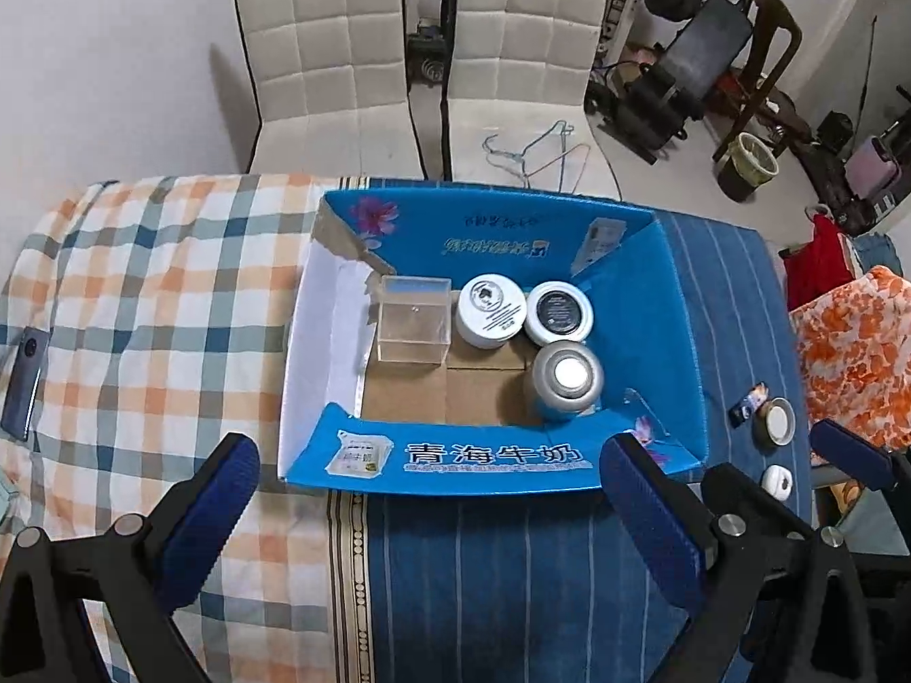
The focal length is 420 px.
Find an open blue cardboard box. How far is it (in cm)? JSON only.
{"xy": [492, 466], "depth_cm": 31.0}
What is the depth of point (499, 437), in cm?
36.5
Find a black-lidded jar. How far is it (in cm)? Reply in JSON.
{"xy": [559, 311], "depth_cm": 40.6}
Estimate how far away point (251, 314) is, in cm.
43.0
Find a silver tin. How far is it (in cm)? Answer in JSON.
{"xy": [567, 381], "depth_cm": 35.2}
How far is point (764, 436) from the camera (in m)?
0.387
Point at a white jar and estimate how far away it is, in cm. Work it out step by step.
Location: (490, 308)
Opposite edges: (490, 273), (490, 348)
Size in pixels = 348 − 273 = 75 px
True size ≈ 7.4 cm
Depth = focal length × true size ÷ size in pixels = 420 × 7.4 ÷ 75 = 41.4 cm
